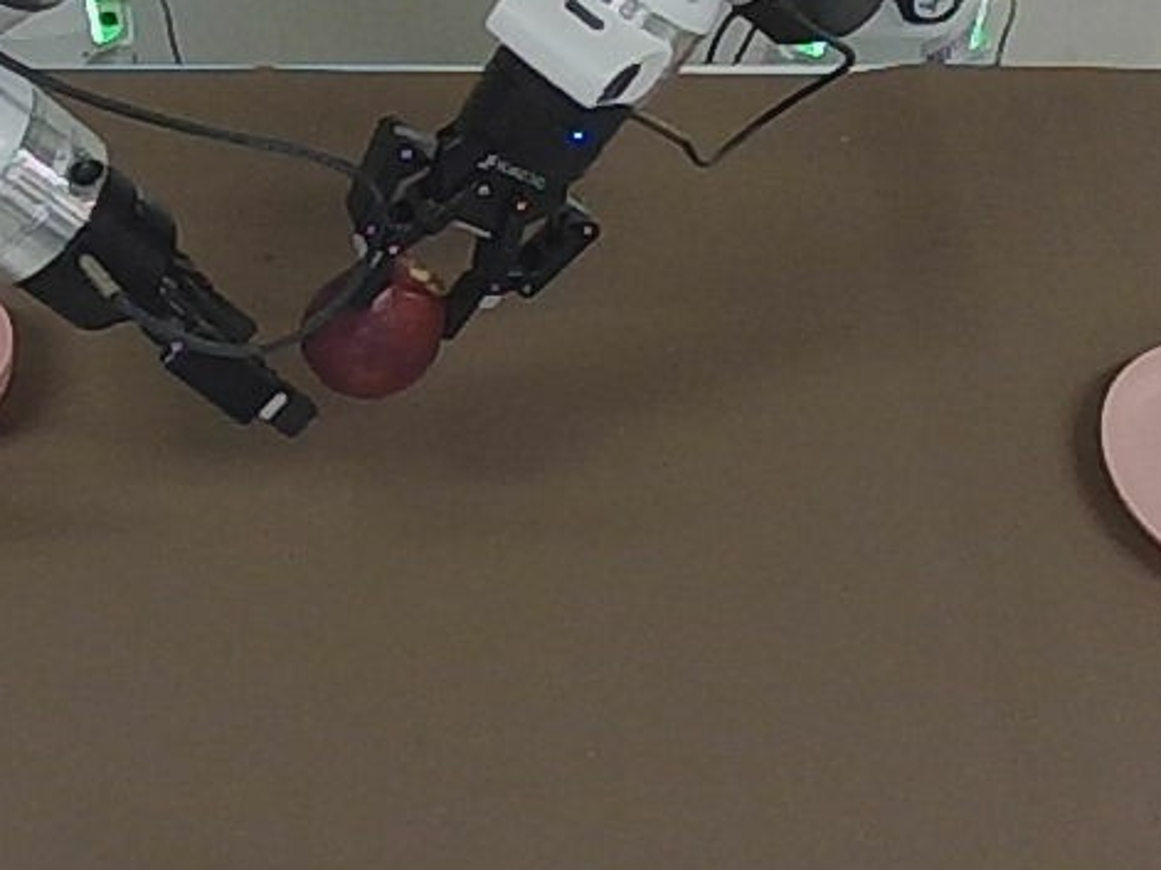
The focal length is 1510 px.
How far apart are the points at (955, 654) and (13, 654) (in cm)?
58.6
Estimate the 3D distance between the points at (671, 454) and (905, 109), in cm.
38.9
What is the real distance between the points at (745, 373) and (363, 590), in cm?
31.7
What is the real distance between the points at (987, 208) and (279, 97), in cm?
55.9
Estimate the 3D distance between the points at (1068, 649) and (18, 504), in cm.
67.7
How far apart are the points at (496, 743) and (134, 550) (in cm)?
26.5
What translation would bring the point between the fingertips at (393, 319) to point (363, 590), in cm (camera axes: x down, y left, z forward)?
17.1, 2.2, 12.5
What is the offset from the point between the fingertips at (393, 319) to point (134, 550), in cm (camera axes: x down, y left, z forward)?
14.7, 17.1, 13.9
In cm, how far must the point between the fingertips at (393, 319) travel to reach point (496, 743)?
26.7
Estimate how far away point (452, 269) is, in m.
1.122
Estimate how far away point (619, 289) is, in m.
1.113
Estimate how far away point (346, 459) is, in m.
1.022
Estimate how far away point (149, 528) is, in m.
0.990
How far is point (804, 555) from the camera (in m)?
0.987
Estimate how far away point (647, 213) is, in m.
1.161
